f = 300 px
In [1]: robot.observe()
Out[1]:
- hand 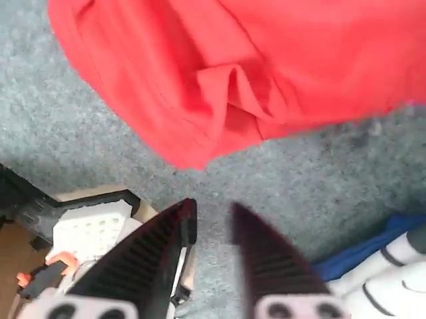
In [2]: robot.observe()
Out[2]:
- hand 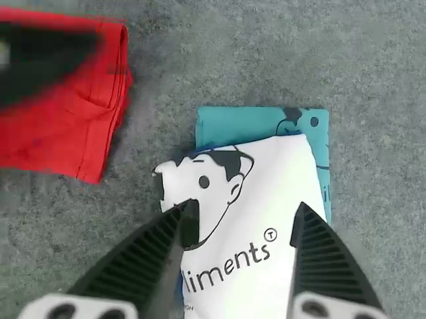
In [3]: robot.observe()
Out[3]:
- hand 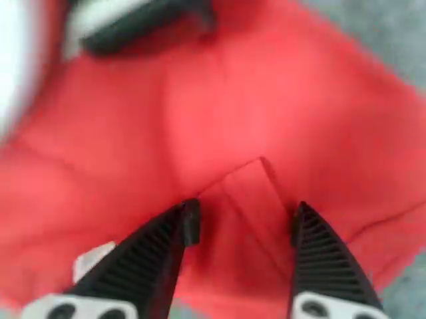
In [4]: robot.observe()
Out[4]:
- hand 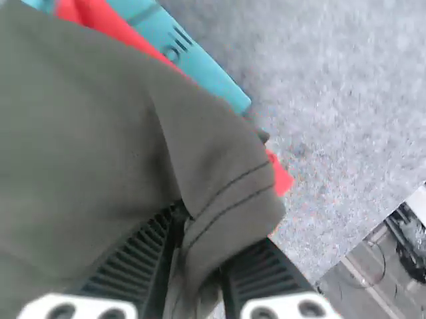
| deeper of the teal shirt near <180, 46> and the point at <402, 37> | the point at <402, 37> |
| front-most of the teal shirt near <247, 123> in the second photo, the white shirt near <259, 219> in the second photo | the white shirt |
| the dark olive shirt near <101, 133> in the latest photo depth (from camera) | 145 millimeters |
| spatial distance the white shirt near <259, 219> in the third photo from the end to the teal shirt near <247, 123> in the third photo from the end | 97 millimeters |
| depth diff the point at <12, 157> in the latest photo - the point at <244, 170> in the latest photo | 41 millimeters |
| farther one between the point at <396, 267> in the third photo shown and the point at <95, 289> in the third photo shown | the point at <396, 267> in the third photo shown |
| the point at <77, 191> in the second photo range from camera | 271 millimeters |
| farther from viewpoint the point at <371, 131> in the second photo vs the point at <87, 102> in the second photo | the point at <371, 131> in the second photo |
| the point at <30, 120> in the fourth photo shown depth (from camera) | 144 millimeters |
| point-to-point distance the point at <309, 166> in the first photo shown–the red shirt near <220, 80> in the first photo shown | 92 millimeters |
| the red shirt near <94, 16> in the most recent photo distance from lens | 180 millimeters |
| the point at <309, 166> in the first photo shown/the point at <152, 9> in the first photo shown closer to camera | the point at <152, 9> in the first photo shown |
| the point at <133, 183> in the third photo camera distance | 133 millimeters |
